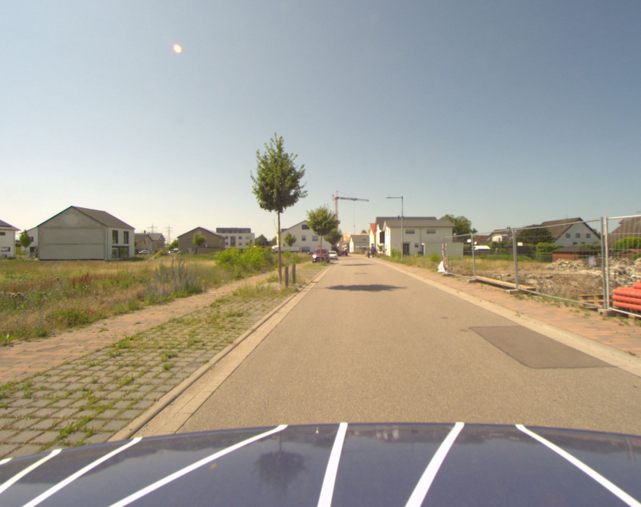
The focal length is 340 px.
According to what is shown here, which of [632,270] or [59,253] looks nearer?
[632,270]

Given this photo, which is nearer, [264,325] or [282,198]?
[264,325]

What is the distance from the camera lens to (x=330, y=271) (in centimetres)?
2534

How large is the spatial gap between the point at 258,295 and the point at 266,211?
161 inches

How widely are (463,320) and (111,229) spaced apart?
69.5 metres

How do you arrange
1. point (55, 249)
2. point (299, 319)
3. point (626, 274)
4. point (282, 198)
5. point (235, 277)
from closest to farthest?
point (299, 319)
point (282, 198)
point (235, 277)
point (626, 274)
point (55, 249)

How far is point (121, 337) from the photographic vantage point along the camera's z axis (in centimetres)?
676

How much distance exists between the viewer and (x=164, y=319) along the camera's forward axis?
8172 mm

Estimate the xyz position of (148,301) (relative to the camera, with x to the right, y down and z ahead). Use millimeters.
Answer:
(-4541, 1251, 9497)

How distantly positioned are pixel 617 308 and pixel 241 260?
19.7 metres

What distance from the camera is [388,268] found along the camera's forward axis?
83.6 feet

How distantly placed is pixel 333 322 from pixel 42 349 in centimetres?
519

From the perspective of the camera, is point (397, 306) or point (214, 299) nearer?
point (397, 306)

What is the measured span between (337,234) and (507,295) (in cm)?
5264

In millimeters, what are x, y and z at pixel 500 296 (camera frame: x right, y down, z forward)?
(5609, 1332, 10288)

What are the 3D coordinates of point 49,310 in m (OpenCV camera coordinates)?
(-6.30, 1.34, 8.52)

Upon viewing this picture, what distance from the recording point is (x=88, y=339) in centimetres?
659

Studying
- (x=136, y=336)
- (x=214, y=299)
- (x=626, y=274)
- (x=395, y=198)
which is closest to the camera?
(x=136, y=336)

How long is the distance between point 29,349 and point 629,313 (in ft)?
33.9

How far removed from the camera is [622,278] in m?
20.2

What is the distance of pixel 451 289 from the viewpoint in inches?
489

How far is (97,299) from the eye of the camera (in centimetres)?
1040

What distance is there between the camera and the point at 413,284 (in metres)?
14.7
